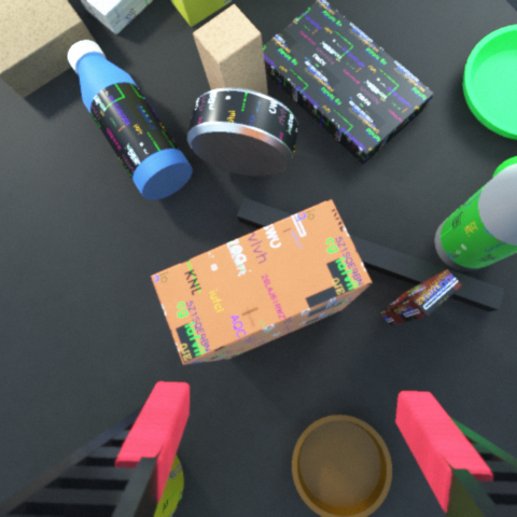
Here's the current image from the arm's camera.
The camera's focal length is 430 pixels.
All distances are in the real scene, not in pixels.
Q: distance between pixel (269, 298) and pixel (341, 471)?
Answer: About 0.19 meters.
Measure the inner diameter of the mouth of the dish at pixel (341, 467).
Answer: About 0.06 meters.
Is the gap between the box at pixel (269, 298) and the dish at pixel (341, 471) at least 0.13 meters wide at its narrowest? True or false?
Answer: False.
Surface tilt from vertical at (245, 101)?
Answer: About 83 degrees.
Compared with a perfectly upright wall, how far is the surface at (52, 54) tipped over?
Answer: About 0 degrees.
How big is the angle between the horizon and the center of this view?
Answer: About 77 degrees.
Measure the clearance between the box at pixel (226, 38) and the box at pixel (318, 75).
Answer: About 0.01 meters.
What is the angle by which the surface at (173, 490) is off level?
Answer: About 90 degrees.
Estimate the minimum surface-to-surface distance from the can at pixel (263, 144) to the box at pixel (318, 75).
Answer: About 0.03 meters.
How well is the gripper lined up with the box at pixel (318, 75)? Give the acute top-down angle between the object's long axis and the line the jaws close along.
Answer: About 45 degrees.
